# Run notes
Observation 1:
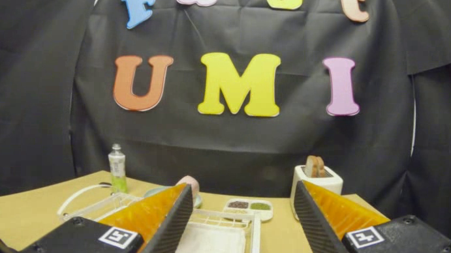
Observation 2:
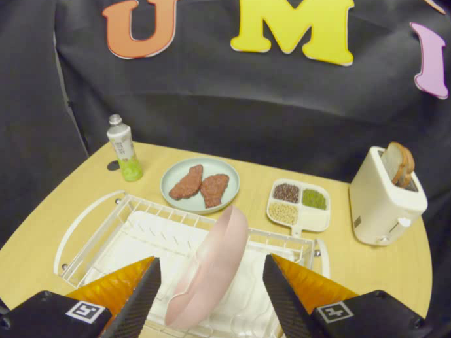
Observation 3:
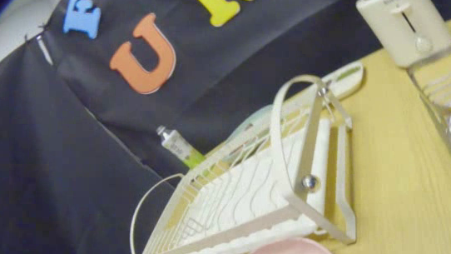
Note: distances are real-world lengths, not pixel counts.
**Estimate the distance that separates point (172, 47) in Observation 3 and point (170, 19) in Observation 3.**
115 mm

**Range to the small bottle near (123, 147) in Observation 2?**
482 mm

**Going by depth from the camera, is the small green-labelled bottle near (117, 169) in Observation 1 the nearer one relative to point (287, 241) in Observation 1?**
Nope

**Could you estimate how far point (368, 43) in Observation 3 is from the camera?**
641 mm

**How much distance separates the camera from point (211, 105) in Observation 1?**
847 mm

